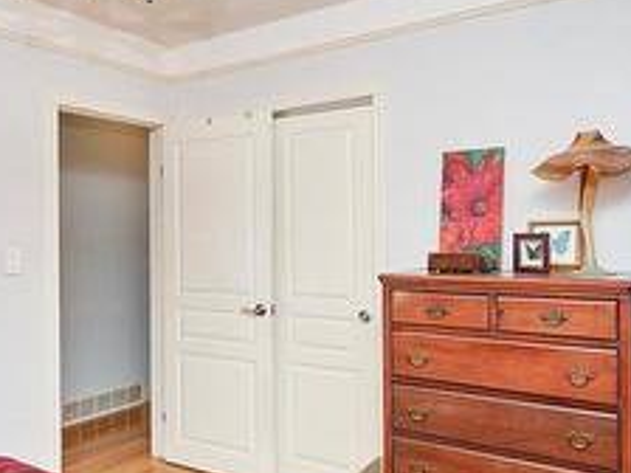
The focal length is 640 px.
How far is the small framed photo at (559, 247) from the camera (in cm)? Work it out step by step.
Opposite edges: (527, 229), (581, 229)
Physical size ≈ 21.8 cm
Apparent size = 581 − 527 = 54 px
Depth = focal length × physical size ÷ apparent size = 640 × 21.8 ÷ 54 = 258.4 cm
